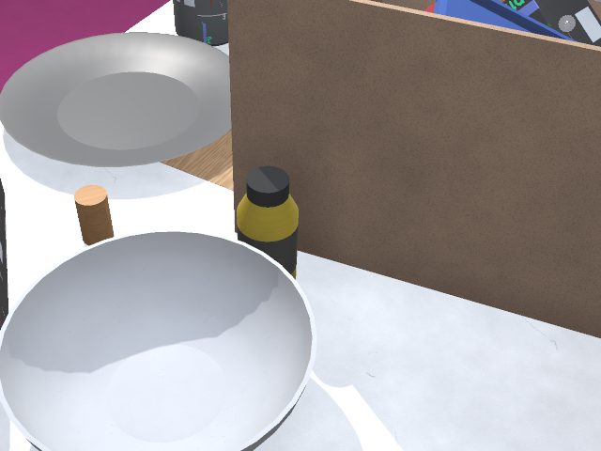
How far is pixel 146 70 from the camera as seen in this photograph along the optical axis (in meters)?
0.820

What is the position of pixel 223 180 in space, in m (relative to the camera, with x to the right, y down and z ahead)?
(-0.067, -0.039, 0.696)

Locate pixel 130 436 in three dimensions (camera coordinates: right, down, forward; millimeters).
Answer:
(-107, 132, 497)

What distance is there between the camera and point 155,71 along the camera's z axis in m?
0.819

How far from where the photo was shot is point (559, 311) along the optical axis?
0.573 meters

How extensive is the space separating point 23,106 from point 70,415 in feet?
1.179

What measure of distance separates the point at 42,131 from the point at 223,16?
0.786 ft

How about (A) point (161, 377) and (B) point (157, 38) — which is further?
(B) point (157, 38)

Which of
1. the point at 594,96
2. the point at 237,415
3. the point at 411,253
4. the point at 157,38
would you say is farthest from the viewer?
the point at 157,38

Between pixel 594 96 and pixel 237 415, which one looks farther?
pixel 237 415

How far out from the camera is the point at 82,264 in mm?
540

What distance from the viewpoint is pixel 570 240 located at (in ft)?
1.740

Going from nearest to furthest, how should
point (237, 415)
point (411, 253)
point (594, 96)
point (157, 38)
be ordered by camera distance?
point (594, 96)
point (237, 415)
point (411, 253)
point (157, 38)

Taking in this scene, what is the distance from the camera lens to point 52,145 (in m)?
0.704

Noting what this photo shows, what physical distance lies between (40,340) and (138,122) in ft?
0.963

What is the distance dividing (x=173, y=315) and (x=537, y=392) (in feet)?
0.847

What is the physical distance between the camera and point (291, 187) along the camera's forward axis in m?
0.593

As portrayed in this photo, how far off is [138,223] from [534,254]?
314 millimetres

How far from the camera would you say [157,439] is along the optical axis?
49.6 cm

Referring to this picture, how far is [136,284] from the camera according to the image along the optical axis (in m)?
0.562

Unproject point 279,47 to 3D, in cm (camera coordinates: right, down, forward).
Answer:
(-1.4, -11.7, 52.0)

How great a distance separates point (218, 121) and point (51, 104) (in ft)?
0.551

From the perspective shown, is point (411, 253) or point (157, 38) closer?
point (411, 253)
